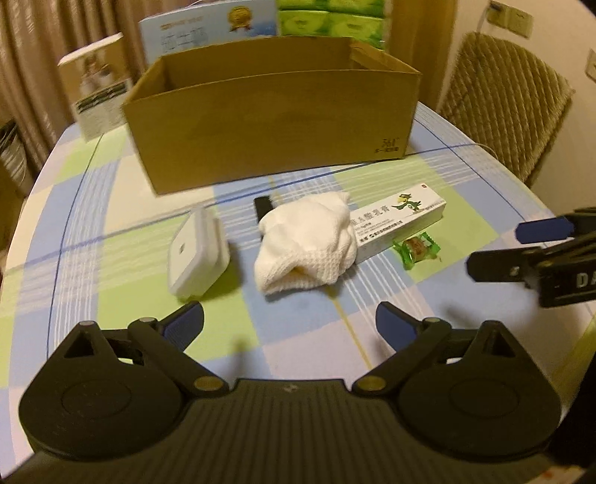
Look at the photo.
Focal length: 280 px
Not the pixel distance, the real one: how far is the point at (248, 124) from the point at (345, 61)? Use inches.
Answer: 11.1 in.
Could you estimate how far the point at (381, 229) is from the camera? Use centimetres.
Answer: 24.6 cm.
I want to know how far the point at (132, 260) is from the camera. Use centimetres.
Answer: 25.6 cm.
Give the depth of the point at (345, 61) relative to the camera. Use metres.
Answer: 0.419 m.
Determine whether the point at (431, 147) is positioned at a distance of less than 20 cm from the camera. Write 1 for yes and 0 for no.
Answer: 0
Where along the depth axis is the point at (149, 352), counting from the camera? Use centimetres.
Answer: 7.2 cm.
